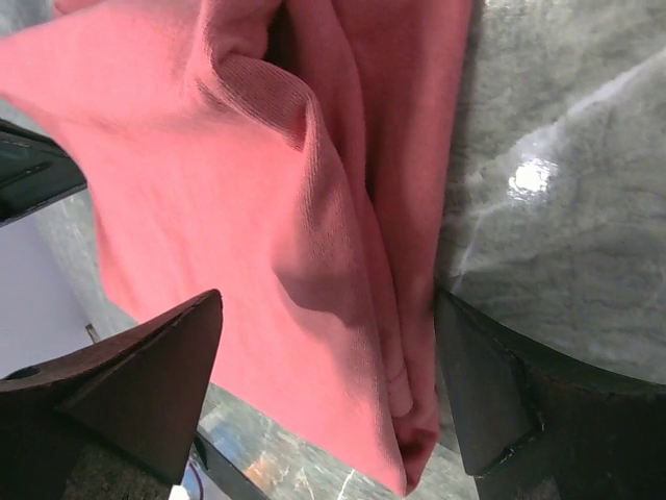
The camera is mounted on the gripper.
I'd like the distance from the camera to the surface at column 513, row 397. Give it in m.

0.08

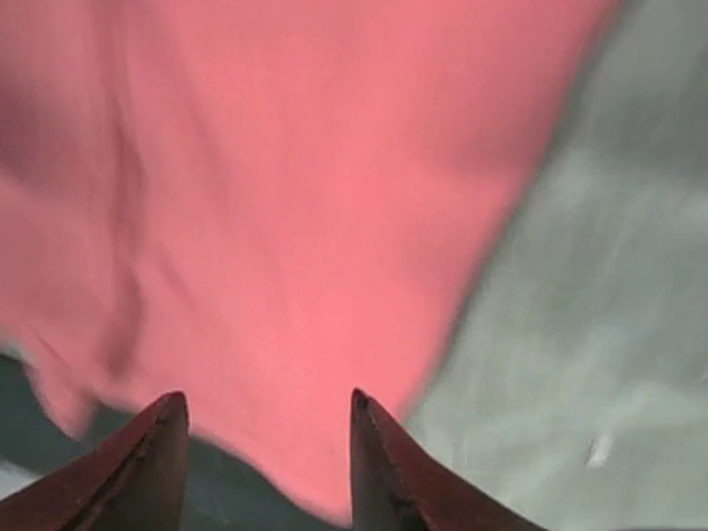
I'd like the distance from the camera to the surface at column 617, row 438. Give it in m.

0.23

